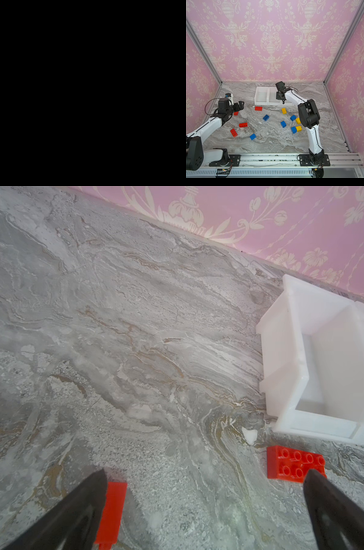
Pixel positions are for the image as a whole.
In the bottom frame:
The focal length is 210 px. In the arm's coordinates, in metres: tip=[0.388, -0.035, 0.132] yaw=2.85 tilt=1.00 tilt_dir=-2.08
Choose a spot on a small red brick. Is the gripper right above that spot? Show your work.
Small red brick: pixel (111, 514)
Spot straight below the gripper: (162, 483)
Offset right in the image ≈ -0.040 m
Offset up in the image ≈ -0.019 m
Image right, in the arm's axes = (cos(yaw), sin(yaw)) = (cos(2.85), sin(2.85)) = (-0.958, 0.287)
Image up, in the arm's axes = (-sin(yaw), cos(yaw)) = (-0.287, -0.958)
Move = offset right · image right + offset up · image up = -0.040 · (-0.958, 0.287) + (-0.019) · (-0.287, -0.958) = (0.044, 0.007) m
Goal = tip + move = (0.388, -0.035) + (0.044, 0.007) = (0.432, -0.028) m
Distance to move = √(0.044² + 0.007²) = 0.045 m
Lined up (within 0.02 m)? 0.045 ≥ 0.02, so no
